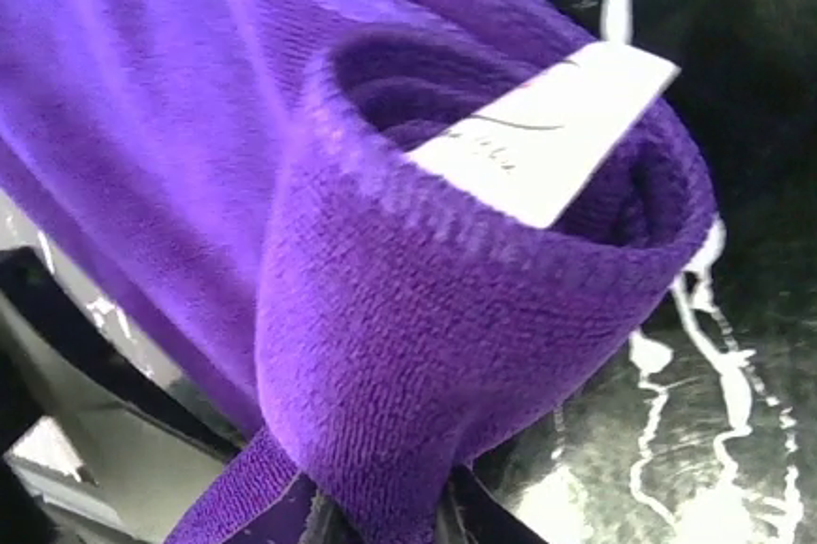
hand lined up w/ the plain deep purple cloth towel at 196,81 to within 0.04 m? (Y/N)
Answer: N
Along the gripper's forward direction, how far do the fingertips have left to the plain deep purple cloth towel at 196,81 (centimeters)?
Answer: I'd say 6.8 cm.
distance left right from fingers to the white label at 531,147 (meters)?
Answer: Looks like 0.019 m to the right.
